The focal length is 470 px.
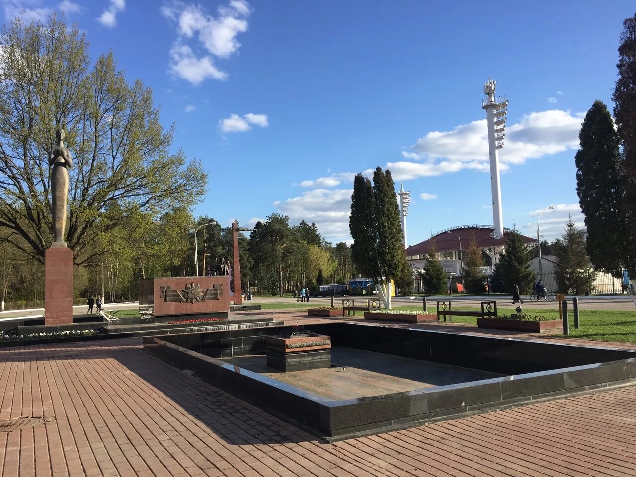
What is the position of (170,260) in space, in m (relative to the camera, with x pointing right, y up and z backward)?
(-7.47, -1.12, -23.66)

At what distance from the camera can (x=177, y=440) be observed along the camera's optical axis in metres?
4.87

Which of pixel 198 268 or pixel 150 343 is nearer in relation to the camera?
pixel 150 343

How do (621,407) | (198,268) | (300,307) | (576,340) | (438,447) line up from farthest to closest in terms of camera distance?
(198,268)
(300,307)
(576,340)
(621,407)
(438,447)

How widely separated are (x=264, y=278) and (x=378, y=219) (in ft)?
191

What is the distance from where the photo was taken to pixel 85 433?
5.26 meters

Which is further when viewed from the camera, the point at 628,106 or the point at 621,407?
the point at 628,106

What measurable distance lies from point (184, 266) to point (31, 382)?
61911mm

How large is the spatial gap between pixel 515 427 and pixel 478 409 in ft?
1.94

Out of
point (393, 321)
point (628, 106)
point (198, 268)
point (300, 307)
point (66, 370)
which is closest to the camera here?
point (66, 370)

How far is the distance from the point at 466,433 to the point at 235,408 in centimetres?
287

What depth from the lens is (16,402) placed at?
6.89m

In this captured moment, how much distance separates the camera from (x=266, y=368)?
10430mm

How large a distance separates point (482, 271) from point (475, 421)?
152 feet

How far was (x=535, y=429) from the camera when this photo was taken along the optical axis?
500 cm

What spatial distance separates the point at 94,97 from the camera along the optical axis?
22141 mm

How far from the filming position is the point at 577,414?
5.57 metres

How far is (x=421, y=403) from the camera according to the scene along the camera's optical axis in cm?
527

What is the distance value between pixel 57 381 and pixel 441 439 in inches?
278

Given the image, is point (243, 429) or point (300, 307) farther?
point (300, 307)

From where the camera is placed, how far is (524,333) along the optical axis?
13.7 metres

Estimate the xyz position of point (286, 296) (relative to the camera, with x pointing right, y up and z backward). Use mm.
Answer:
(-4906, -9001, -72812)

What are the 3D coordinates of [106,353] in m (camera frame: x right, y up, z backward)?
(-5.53, -3.00, -12.26)
